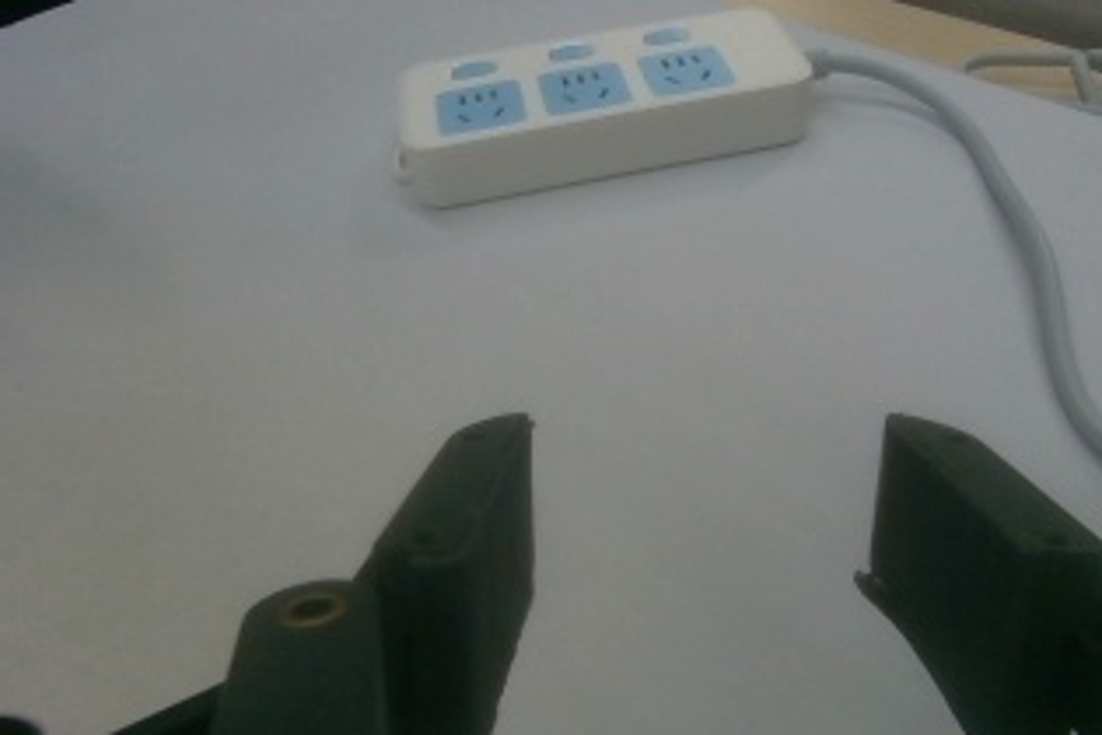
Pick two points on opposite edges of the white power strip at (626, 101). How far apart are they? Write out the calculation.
Actual span ~ 16.3 cm
Opposite edges: (405, 140), (808, 69)
Apparent span = sqrt((808 - 405)**2 + (140 - 69)**2) = 409 px
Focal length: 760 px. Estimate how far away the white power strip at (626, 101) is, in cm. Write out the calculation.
Depth = focal length * actual span / apparent span = 760 * 16.3 / 409 = 30.3 cm
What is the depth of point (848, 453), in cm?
22.7
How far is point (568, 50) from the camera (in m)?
0.329
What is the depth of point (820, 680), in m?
0.186
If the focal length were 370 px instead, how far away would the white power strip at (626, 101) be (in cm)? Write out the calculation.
Depth = focal length * actual span / apparent span = 370 * 16.3 / 409 = 14.7 cm
